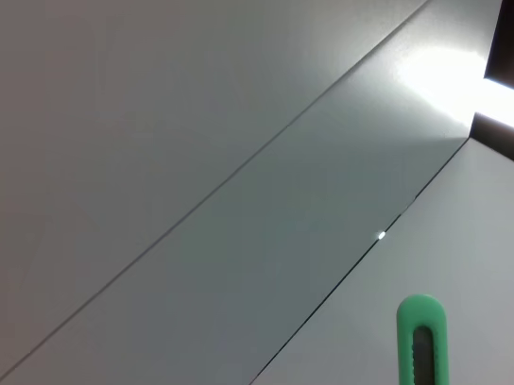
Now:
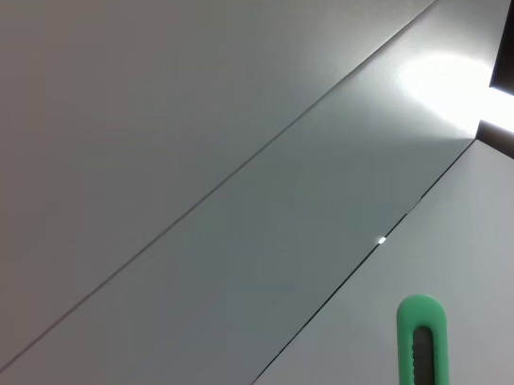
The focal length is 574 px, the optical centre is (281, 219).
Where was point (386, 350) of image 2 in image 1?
[384, 349]
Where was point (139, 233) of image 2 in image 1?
[132, 239]
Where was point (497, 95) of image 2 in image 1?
[492, 87]
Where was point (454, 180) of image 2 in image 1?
[450, 177]
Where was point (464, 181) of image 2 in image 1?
[461, 178]
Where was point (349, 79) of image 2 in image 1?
[345, 79]
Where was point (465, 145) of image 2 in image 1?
[459, 144]
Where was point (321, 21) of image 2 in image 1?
[315, 22]
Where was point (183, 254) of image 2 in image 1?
[178, 258]
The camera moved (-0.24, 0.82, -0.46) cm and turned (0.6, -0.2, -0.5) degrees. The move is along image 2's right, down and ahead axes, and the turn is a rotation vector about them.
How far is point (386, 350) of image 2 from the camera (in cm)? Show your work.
Same point in image 1: (384, 349)
Lens distortion: small
Without the rotation = (384, 349) rotated by (-0.6, 0.2, 0.5) degrees = (385, 356)
Disparity in y = 356 - 350 = 6 px, too small to triangulate
Depth by eye ≈ 84.1 cm
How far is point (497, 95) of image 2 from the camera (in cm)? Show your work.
Same point in image 1: (492, 87)
Lens distortion: small
Without the rotation = (492, 87) rotated by (-0.6, 0.2, 0.5) degrees = (495, 95)
Disparity in x = 495 - 497 = -2 px, too small to triangulate
Depth by eye ≈ 337.9 cm
